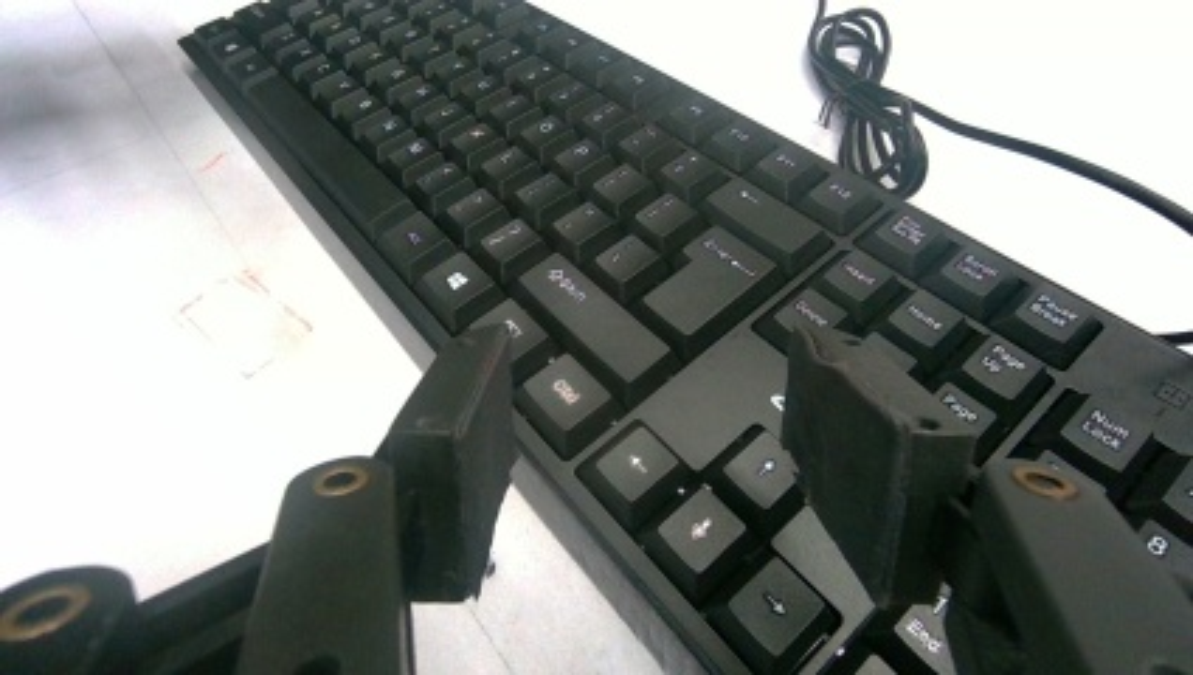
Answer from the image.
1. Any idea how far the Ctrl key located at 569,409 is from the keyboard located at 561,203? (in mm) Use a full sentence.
The distance separating the Ctrl key located at 569,409 and the keyboard located at 561,203 is roughly 69 millimetres.
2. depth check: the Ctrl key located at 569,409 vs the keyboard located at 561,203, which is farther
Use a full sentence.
In terms of distance to the camera, between the Ctrl key located at 569,409 and the keyboard located at 561,203 the larger belongs to the keyboard.
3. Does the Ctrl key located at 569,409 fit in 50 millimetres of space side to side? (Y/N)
Y
